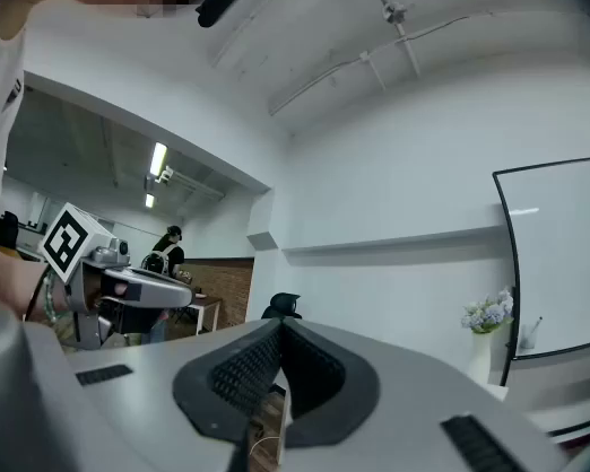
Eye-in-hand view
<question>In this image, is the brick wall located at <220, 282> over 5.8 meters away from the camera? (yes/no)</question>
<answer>no</answer>
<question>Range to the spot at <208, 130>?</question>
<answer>~1.46 meters</answer>
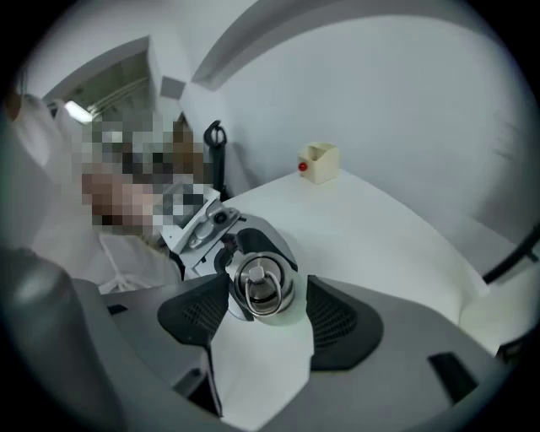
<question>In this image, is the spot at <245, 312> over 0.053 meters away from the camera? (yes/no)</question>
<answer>yes</answer>
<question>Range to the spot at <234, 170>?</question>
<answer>~1.30 meters</answer>
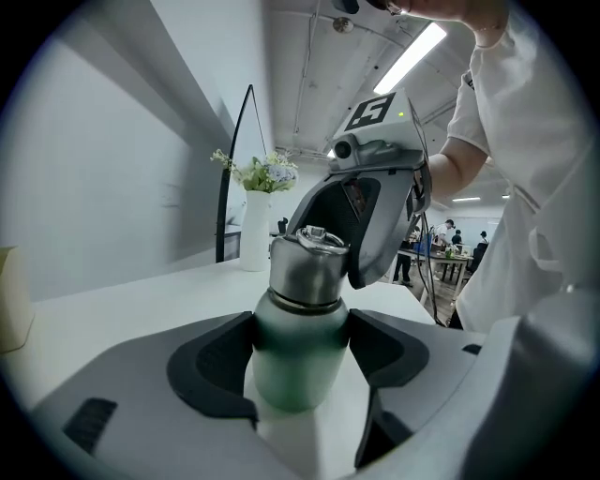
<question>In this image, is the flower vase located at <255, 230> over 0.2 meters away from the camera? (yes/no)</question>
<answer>yes</answer>
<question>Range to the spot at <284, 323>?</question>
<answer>~0.08 meters</answer>
